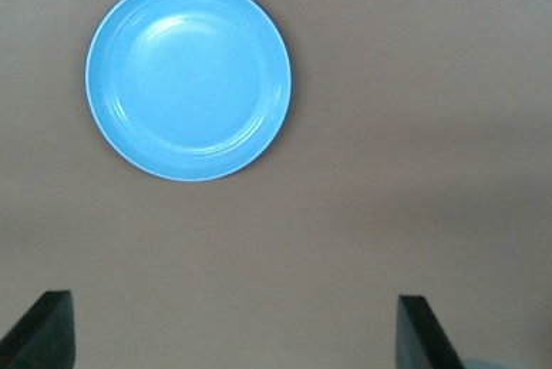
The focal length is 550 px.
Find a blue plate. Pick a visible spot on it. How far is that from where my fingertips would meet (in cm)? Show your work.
Where the fingertips would meet: at (240, 308), depth ≈ 16.4 cm
Blue plate: at (189, 76), depth ≈ 54.9 cm
Ahead = object depth − fingertip depth = 54.9 − 16.4 = 38.5 cm
Right of the fingertips ≈ -7.6 cm
Down from the fingertips ≈ -9.1 cm
Straight-line distance = √(ahead² + right² + down²) = √(38.5² + (-7.6)² + (-9.1)²) = 40.3 cm
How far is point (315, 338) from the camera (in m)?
0.60
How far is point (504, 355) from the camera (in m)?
0.61
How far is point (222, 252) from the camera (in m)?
0.58
